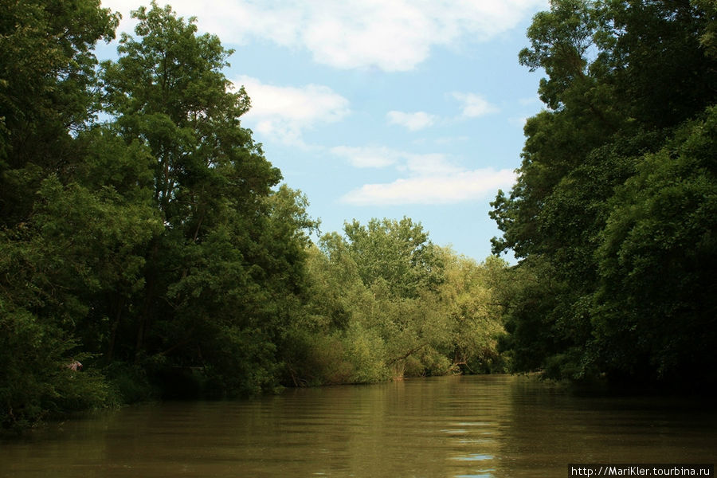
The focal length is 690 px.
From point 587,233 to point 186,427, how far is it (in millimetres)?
12407

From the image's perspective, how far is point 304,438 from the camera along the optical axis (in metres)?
12.5

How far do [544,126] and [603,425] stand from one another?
52.0 feet

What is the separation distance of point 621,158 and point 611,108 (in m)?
6.09

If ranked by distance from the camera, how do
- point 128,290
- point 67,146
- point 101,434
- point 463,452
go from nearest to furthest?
1. point 463,452
2. point 101,434
3. point 67,146
4. point 128,290

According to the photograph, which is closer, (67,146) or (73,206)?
(73,206)

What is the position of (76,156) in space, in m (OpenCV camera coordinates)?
(-8.62, -2.52, 21.00)

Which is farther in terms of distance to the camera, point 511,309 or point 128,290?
point 511,309

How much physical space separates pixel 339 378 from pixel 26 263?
111 ft

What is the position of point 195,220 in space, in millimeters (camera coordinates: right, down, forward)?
(-7284, -837, 30672)

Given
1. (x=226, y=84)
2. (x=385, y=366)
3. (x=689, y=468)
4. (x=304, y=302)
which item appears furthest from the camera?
(x=385, y=366)

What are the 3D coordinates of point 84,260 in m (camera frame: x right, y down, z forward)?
(-6.68, 0.51, 16.69)

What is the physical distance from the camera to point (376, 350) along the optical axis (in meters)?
50.8

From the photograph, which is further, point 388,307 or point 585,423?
point 388,307

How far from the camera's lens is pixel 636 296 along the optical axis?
625 inches

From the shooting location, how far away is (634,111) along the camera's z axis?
21.2 meters

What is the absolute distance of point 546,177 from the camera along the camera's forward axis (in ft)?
95.1

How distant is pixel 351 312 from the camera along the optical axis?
4303 cm

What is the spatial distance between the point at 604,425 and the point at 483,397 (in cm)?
1373

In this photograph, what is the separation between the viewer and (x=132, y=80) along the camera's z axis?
28.8 metres

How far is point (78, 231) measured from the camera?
52.4 ft

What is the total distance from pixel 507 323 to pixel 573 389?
18.0 feet

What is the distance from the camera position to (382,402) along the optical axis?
25469mm
